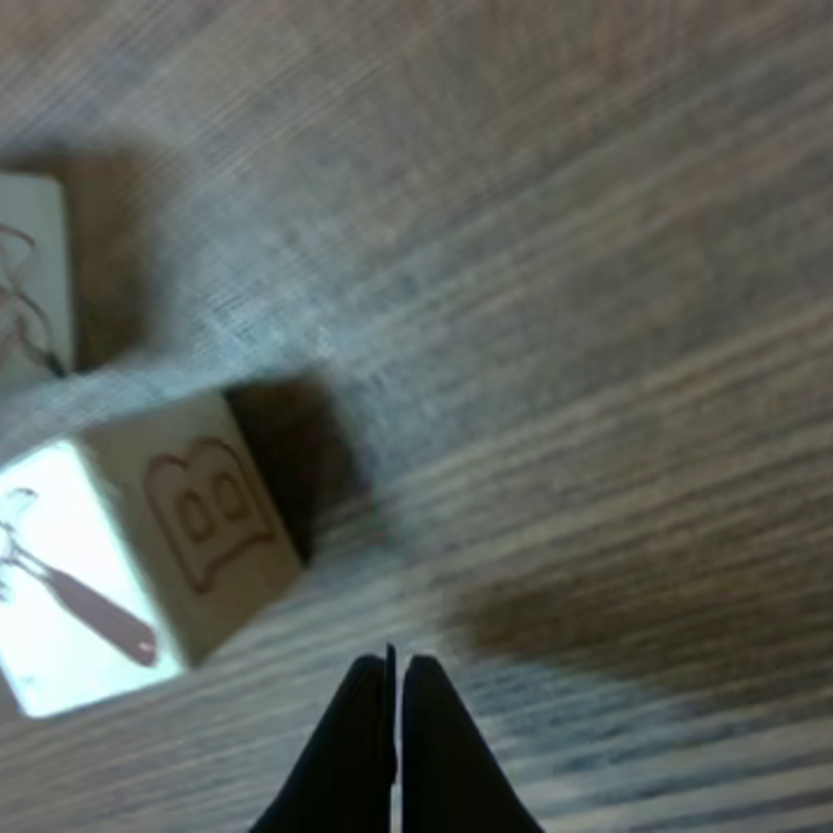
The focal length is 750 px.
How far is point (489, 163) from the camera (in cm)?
8.9
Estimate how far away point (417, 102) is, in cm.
9.1
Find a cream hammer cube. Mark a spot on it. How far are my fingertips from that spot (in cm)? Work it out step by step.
Where the fingertips would meet: at (396, 690), depth ≈ 9.5 cm
Cream hammer cube: at (119, 554), depth ≈ 8.4 cm
Forward = object depth - fingertip depth = 8.4 - 9.5 = -1.1 cm
Right of the fingertips ≈ -3.1 cm
Down from the fingertips ≈ -1.9 cm
Distance = √(forward² + right² + down²) = √((-1.1)² + (-3.1)² + (-1.9)²) = 3.8 cm
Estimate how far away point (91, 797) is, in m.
0.141
